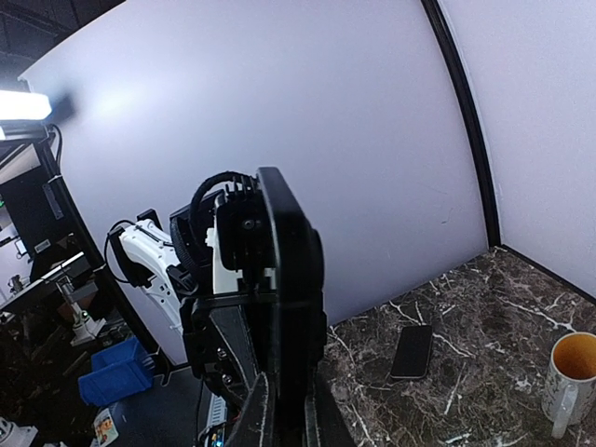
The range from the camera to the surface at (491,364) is 45.5 centimetres.
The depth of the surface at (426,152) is 73.0 centimetres.
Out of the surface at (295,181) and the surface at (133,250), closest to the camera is the surface at (133,250).
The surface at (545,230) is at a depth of 57.0 centimetres.
